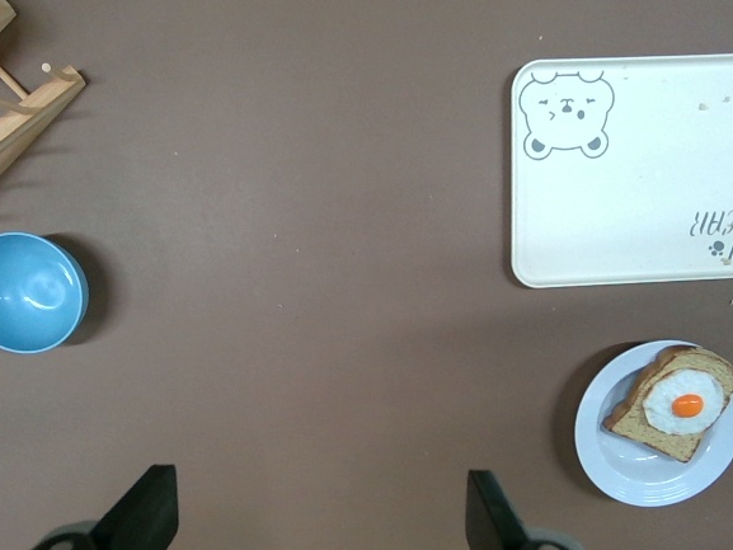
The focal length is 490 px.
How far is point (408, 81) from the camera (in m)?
0.574
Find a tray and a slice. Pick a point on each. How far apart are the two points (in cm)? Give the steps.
Tray: pixel (634, 149), depth ~ 59.4 cm
Slice: pixel (628, 422), depth ~ 60.1 cm
Difference across the image ~ 33.4 cm
Depth difference = 60.1 - 59.4 = 0.7 cm
Total distance = sqrt(difference across the image**2 + depth difference**2) = sqrt(33.4**2 + 0.7**2) = 33.4 cm
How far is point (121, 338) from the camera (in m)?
0.603
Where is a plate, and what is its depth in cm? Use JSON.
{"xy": [639, 476], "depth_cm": 63.4}
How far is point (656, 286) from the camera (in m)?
0.623
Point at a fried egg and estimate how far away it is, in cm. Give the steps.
Position in the image: (685, 403)
Edges: (643, 402), (723, 402)
Size in the image = 723 - 643 = 80 px
Physical size ~ 9.5 cm
Depth = focal length * physical size / size in the image = 490 * 9.5 / 80 = 58.2 cm
